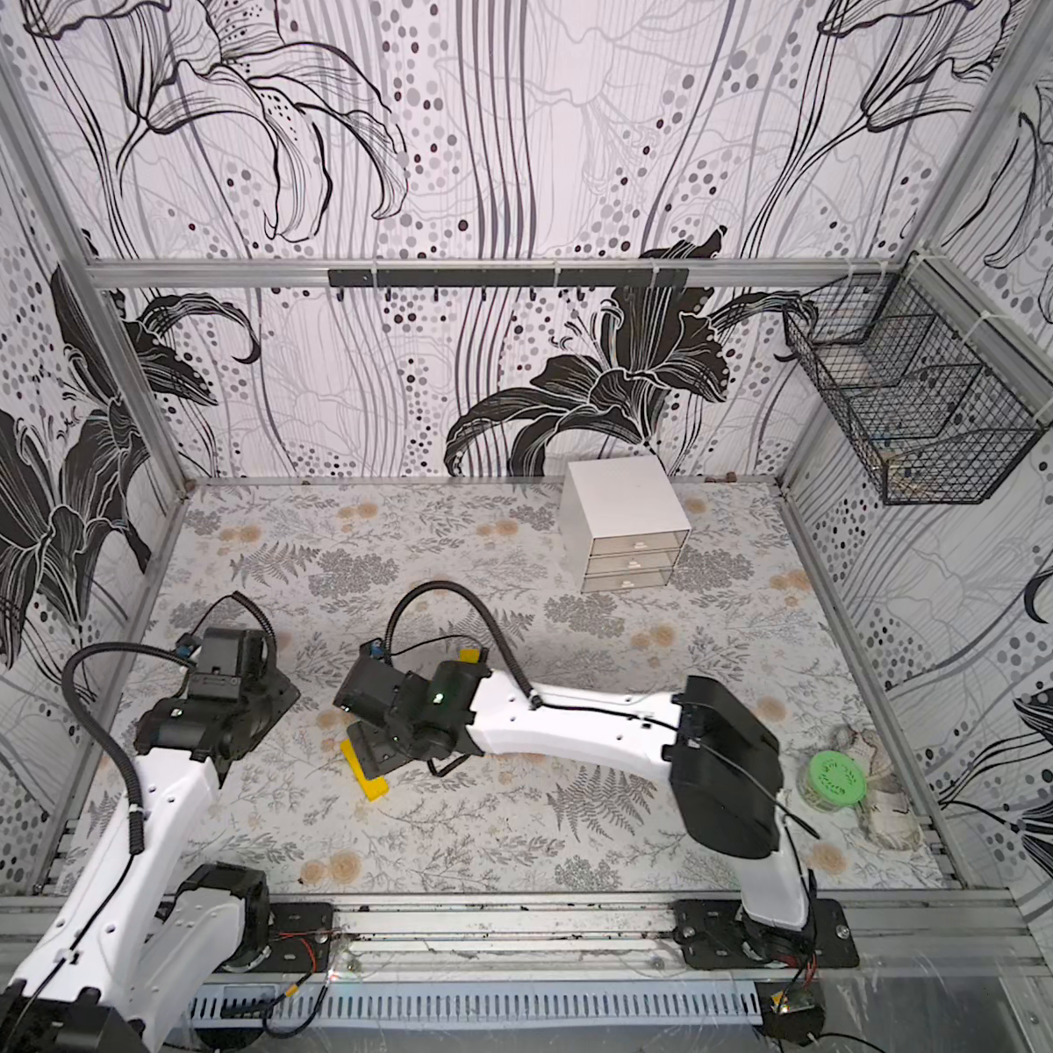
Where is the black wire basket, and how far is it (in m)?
(933, 391), 0.904 m
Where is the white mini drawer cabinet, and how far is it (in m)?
(625, 526), 0.978 m
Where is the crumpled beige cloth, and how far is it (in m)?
(889, 813), 0.808 m
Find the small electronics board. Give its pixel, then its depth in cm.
(793, 1013), 72.0 cm
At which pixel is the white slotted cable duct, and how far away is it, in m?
(321, 1008), 0.712 m
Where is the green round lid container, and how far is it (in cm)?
(829, 780), 82.1 cm
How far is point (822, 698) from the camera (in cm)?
95.2
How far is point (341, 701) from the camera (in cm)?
64.8
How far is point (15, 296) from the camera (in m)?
0.81
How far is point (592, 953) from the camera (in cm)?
74.3
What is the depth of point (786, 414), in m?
1.17
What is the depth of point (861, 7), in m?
0.72
